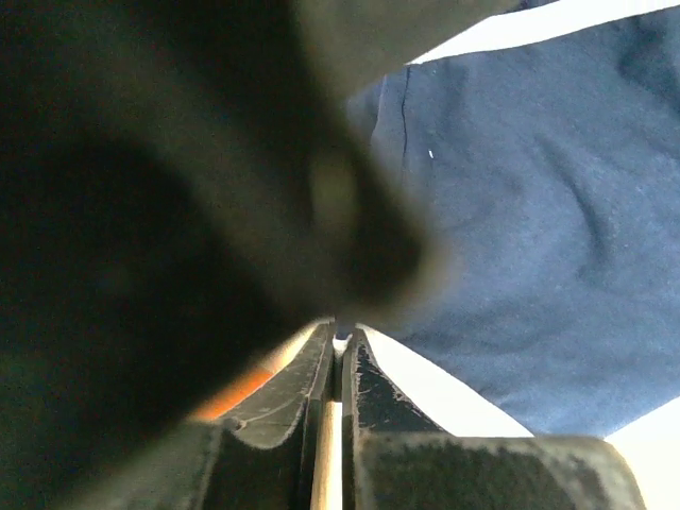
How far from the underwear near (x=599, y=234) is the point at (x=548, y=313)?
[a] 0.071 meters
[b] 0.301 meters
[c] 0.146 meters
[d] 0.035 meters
[d] 0.035 meters
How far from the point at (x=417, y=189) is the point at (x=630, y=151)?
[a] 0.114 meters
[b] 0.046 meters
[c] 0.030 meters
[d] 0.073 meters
[d] 0.073 meters
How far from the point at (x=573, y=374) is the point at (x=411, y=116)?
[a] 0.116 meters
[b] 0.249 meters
[a] 0.116 meters
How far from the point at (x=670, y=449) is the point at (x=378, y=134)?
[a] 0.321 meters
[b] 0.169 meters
[b] 0.169 meters
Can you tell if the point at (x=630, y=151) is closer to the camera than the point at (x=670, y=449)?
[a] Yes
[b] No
[a] Yes
